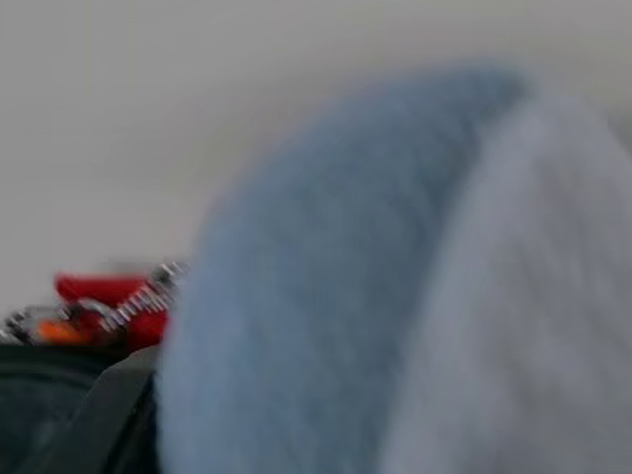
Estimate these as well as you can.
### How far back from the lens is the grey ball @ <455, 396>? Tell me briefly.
Somewhere near 60 mm.

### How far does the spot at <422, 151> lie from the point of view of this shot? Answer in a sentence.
Its depth is about 69 mm.

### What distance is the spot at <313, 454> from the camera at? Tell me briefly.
Maybe 61 mm.

